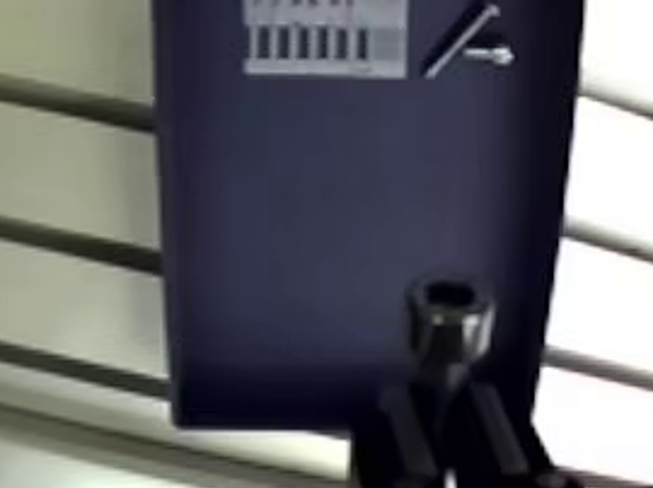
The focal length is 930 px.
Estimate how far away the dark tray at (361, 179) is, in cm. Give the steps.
Physical size ≈ 12.7 cm
Edge pixels: (160, 148), (567, 148)
Size in the image = 567 - 160 = 407 px
Depth = focal length × physical size / size in the image = 930 × 12.7 / 407 = 29.0 cm
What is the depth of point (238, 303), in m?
0.320
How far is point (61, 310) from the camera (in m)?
0.331
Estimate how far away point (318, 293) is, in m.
0.319
